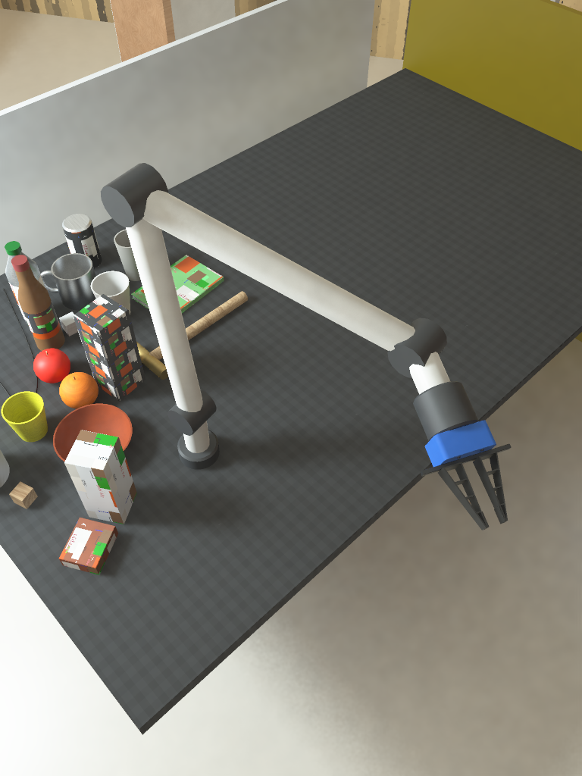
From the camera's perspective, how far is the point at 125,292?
1499 millimetres

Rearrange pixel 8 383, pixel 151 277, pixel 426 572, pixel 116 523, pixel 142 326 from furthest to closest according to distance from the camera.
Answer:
pixel 426 572 → pixel 142 326 → pixel 8 383 → pixel 116 523 → pixel 151 277

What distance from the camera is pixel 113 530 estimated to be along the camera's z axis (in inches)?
47.42

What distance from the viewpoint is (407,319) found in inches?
61.67

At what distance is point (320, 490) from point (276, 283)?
0.49m

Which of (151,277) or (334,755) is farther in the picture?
(334,755)

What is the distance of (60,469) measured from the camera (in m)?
1.31

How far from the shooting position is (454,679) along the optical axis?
1.68 metres

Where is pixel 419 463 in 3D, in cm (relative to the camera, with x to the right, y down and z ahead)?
(24.4, 14.3, 132.7)

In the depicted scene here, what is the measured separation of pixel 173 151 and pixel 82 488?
1.22 m

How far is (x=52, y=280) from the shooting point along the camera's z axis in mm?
1641

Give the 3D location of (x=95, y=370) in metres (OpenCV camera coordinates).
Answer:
(-0.388, -0.035, 1.388)

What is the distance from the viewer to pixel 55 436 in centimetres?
131.3

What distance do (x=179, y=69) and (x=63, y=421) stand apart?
108.3cm

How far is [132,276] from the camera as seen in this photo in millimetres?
1627

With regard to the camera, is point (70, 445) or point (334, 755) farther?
point (334, 755)

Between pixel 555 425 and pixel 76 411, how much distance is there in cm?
146.8
